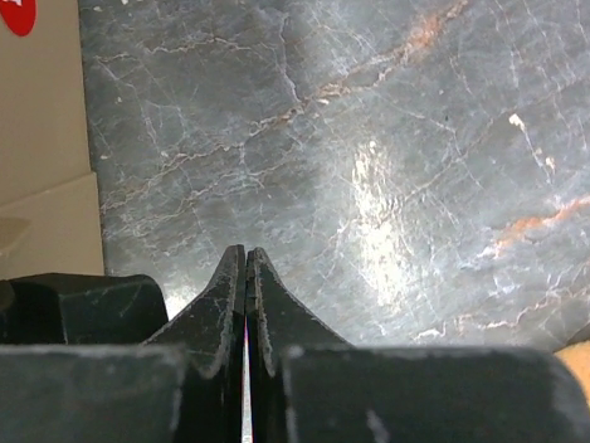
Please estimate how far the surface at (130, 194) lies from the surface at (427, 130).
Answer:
A string stretched from the surface at (130, 194) to the surface at (427, 130) would measure 0.145 meters.
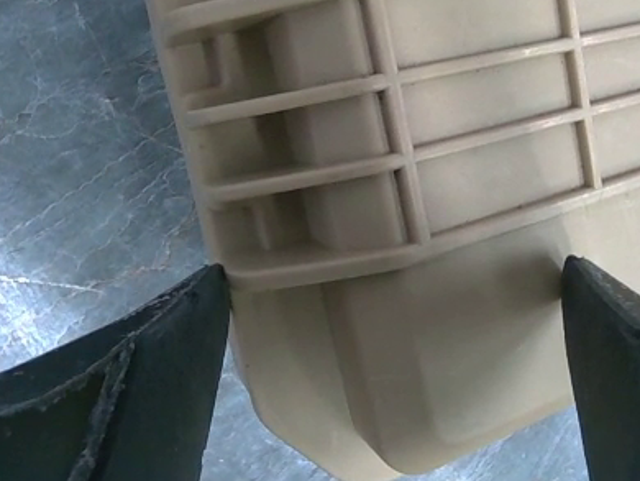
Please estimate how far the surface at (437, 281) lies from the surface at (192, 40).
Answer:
A string stretched from the surface at (437, 281) to the surface at (192, 40) would measure 0.071 meters.
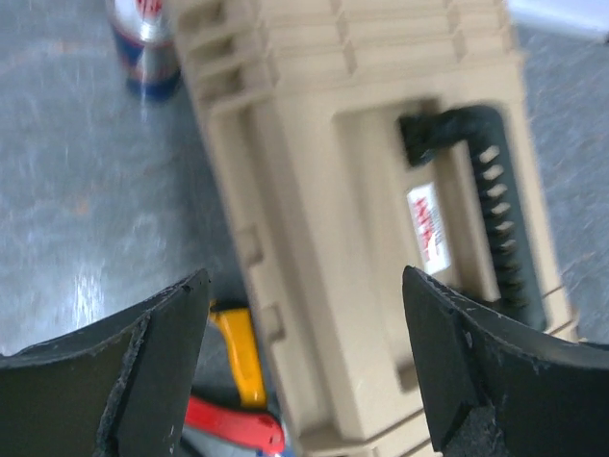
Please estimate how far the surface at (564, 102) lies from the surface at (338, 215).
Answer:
A string stretched from the surface at (564, 102) to the surface at (338, 215) would measure 0.608 meters.
